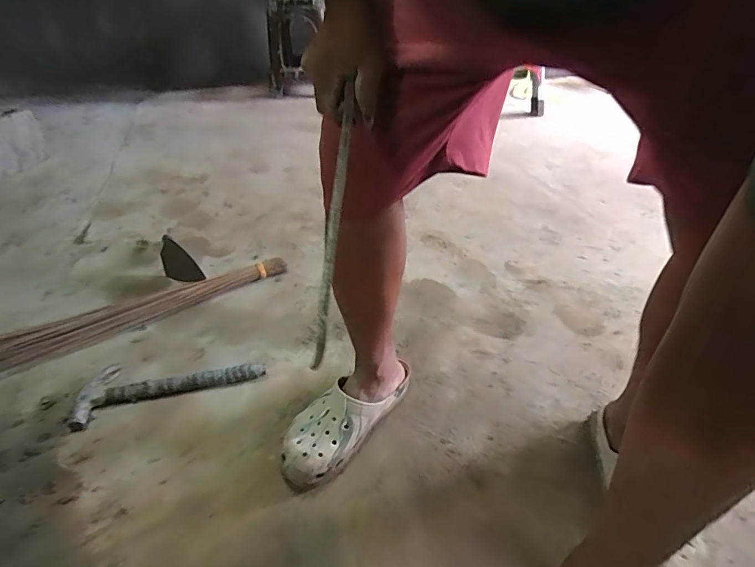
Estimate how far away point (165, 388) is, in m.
0.83
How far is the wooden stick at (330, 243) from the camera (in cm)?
42.7
